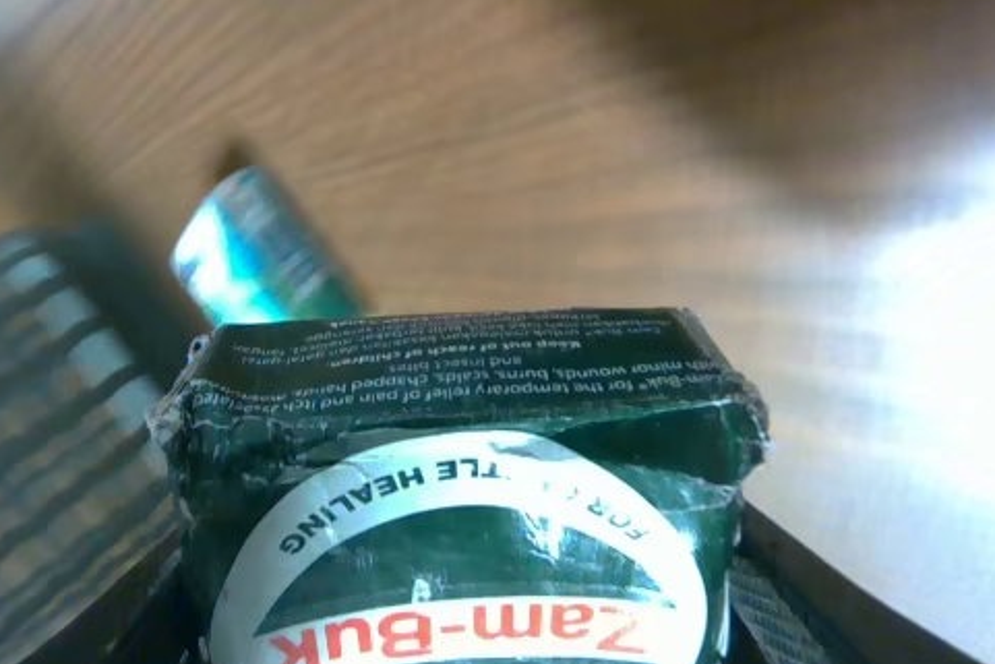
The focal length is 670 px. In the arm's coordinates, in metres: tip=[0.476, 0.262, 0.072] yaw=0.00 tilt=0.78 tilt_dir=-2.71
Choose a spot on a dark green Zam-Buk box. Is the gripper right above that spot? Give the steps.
Dark green Zam-Buk box: at (456, 474)
Spot straight below the gripper: (700, 280)
Gap right in the picture ≈ 0.009 m (measured parallel to the ground, though from here the point appears left of the landing spot)
Gap up in the picture ≈ 0.035 m (measured parallel to the ground, though from here the point appears below the landing spot)
Picture right, in the arm's axes = (cos(yaw), sin(yaw)) = (cos(0.00), sin(0.00)) = (1.000, 0.000)
Picture up, in the arm's axes = (-sin(yaw), cos(yaw)) = (0.000, 1.000)
Move = gap right × picture right + gap up × picture up = 0.009 × (1.000, 0.000) + 0.035 × (0.000, 1.000) = (0.009, 0.035) m
New position = tip + move = (0.476, 0.262) + (0.009, 0.035) = (0.485, 0.297) m
Length of the move = √(0.009² + 0.035²) = 0.036 m
Lined up (within 0.02 m)? 0.036 ≥ 0.02, so no
